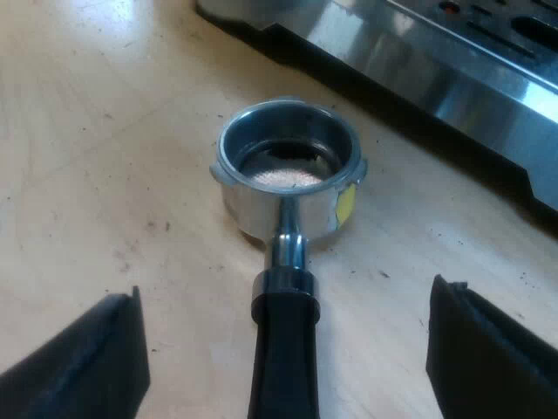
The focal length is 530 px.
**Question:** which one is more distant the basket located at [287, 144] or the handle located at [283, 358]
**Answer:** The basket.

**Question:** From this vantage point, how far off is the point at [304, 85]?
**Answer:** Roughly 12 inches.

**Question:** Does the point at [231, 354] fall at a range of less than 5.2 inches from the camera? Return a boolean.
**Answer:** False

